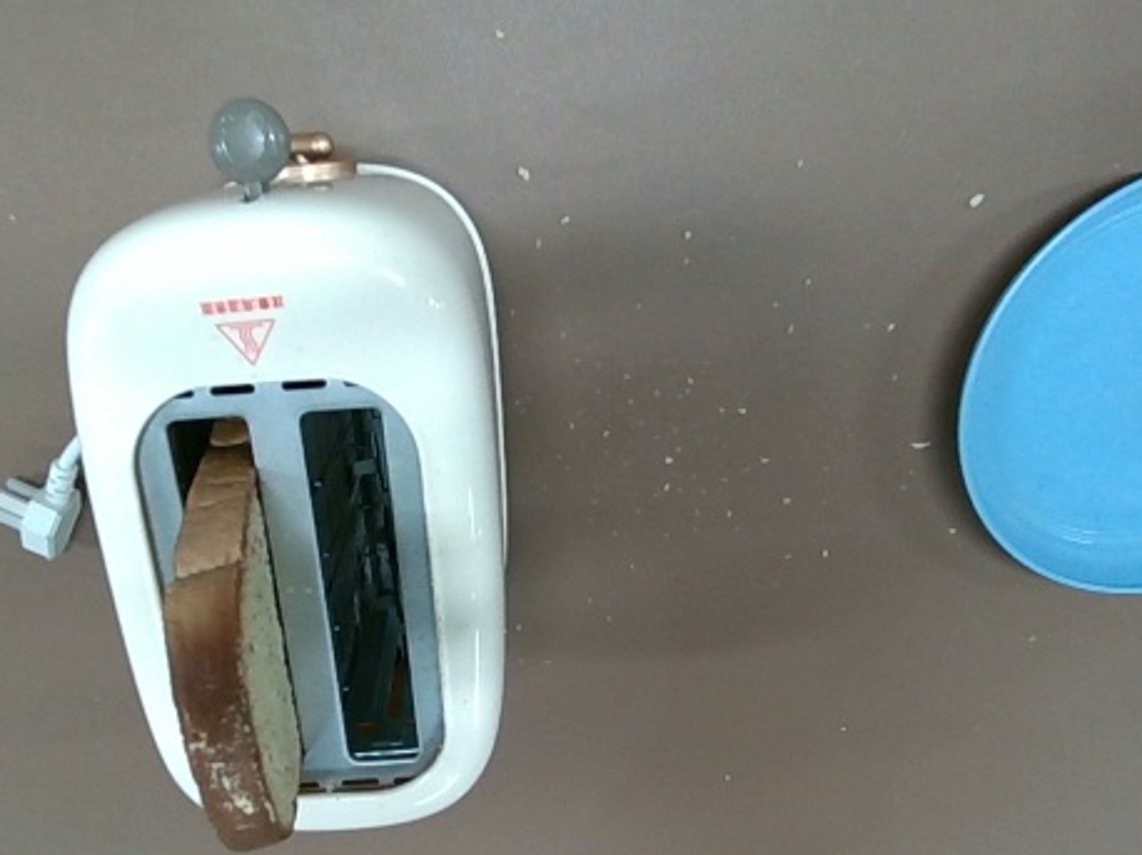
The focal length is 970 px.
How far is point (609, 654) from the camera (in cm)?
50.8
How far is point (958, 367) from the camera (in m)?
0.445
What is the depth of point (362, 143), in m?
0.410
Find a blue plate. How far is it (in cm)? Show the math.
Pixel: (1125, 385)
Edge pixels: (1104, 198), (1104, 592)
Size in pixels = 592 - 198 = 394 px
Actual size: about 18.4 cm
Depth = focal length * actual size / size in pixels = 970 * 18.4 / 394 = 45.3 cm
